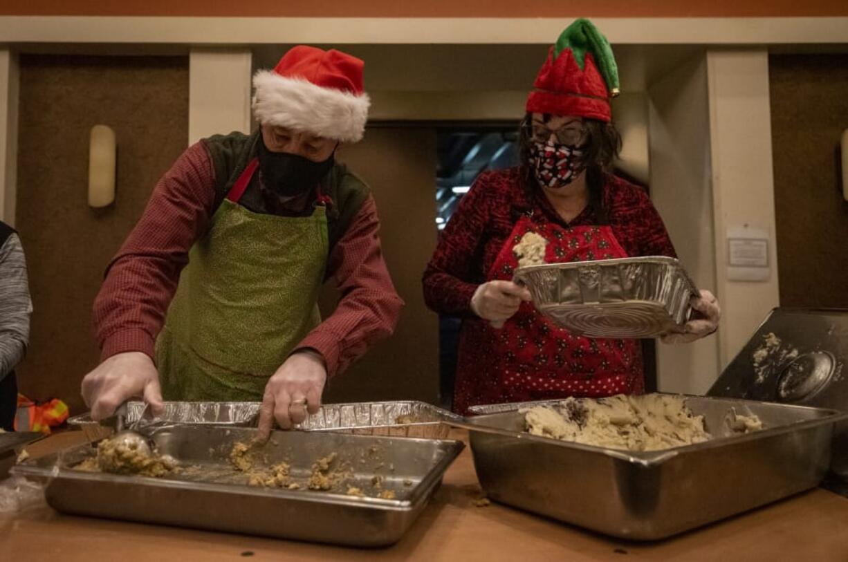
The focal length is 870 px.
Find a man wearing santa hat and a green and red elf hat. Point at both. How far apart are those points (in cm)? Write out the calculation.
Man wearing santa hat: pixel (252, 259), depth ≈ 175.4 cm
Green and red elf hat: pixel (577, 75), depth ≈ 178.2 cm
Offset in the image plane ≈ 76.1 cm
Depth offset = 178.2 - 175.4 = 2.8 cm
Total distance = √(offset in the image plane² + depth offset²) = √(76.1² + 2.8²) = 76.2 cm
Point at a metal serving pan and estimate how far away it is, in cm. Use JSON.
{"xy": [259, 504], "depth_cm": 117.1}
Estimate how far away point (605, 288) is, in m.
1.366
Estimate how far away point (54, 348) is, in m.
2.435
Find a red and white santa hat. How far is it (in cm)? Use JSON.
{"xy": [314, 94], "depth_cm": 162.1}
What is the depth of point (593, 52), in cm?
184.7
